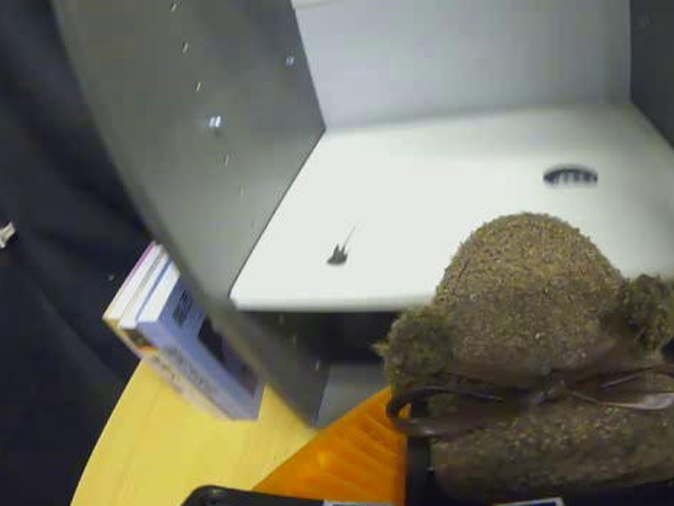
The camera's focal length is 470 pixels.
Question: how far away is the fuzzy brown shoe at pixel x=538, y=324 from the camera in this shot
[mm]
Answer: 125 mm

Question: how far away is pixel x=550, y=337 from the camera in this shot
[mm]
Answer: 120 mm

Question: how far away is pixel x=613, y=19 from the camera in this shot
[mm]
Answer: 353 mm

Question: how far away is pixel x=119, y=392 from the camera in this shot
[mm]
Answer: 1016 mm

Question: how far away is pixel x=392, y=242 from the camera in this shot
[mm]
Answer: 334 mm

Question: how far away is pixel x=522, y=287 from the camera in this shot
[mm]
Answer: 138 mm

